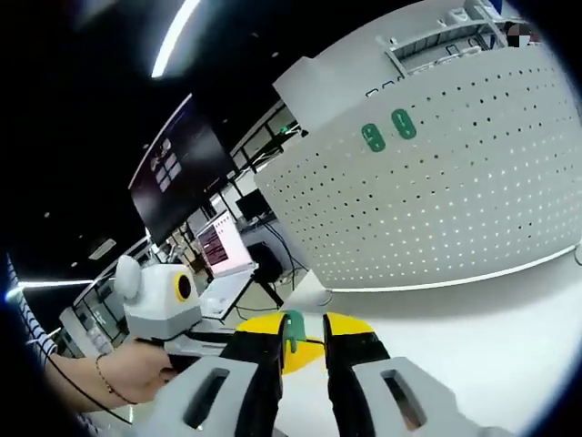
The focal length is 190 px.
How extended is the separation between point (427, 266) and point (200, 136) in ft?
2.288

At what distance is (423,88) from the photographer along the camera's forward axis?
0.553 feet

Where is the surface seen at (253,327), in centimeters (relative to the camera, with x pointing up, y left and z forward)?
(-5.1, 2.4, 8.3)

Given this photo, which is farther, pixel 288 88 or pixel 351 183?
pixel 288 88

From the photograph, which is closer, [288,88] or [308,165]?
[308,165]

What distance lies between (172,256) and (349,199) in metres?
4.453

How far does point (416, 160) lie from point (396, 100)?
9.1 cm

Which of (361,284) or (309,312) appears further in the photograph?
(309,312)

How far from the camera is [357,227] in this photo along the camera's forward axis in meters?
0.360

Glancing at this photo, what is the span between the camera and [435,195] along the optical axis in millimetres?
241

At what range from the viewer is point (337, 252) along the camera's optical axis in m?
0.425

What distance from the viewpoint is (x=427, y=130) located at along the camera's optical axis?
199mm

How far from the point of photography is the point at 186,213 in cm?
62.5

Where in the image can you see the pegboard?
(472,182)

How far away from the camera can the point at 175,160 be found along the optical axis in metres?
0.548

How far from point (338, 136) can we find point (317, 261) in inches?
12.24

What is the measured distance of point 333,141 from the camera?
0.953 ft

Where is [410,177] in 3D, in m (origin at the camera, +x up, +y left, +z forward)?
(0.070, -0.162, 0.252)
